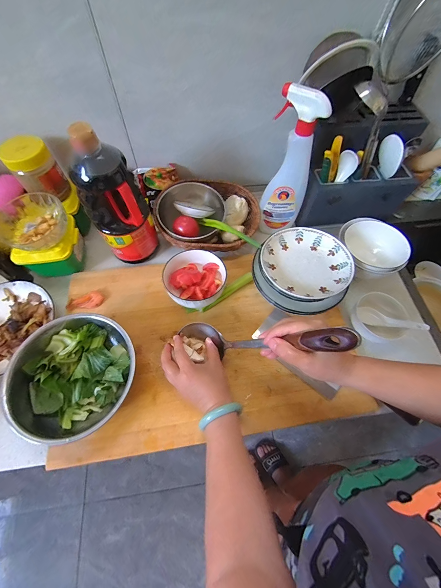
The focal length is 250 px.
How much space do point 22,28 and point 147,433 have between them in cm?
68.5

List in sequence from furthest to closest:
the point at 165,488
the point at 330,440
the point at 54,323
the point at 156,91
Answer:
1. the point at 330,440
2. the point at 165,488
3. the point at 156,91
4. the point at 54,323

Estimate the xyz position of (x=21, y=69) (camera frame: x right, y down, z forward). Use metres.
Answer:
(-0.350, -0.395, 0.441)

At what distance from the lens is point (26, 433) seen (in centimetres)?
36.3

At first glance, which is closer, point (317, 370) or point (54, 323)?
point (317, 370)

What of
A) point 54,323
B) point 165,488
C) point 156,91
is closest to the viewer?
point 54,323

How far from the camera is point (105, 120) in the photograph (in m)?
0.52

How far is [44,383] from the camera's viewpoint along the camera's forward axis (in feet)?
1.33

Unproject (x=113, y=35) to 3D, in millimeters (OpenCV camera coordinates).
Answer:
(-173, -420, 406)

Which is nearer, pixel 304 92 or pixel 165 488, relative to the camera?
pixel 304 92

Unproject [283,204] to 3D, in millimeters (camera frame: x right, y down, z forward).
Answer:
(142, -203, 567)

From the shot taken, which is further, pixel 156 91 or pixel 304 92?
pixel 156 91

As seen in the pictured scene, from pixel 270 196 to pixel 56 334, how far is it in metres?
0.51

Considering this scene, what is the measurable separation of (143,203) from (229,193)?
0.23 meters

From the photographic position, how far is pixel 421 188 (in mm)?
720

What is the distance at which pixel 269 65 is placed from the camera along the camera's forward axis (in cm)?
46.4

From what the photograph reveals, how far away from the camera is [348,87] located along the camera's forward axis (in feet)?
1.46

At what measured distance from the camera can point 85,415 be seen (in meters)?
0.42

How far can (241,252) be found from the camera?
2.011ft

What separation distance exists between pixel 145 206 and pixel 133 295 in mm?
186

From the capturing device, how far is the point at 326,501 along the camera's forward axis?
0.776 feet

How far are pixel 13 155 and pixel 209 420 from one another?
59.2 cm

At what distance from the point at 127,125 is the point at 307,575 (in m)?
0.71
